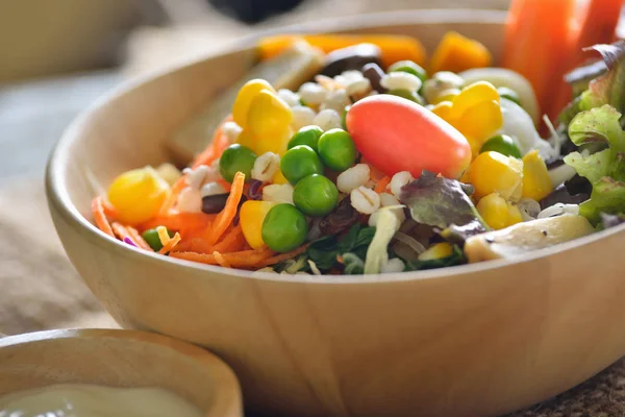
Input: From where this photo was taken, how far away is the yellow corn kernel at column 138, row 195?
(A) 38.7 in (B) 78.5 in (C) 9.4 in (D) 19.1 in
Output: C
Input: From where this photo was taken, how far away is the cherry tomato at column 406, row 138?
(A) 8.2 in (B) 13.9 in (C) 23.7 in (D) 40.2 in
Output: A
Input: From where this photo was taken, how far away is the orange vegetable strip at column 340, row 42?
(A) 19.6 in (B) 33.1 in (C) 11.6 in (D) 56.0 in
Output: C
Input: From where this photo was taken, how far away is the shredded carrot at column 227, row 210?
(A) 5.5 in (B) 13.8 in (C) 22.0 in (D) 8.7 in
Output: D
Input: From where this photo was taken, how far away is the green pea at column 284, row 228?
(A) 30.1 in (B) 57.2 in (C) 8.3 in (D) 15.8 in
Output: C
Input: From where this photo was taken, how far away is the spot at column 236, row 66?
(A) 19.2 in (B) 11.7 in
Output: B
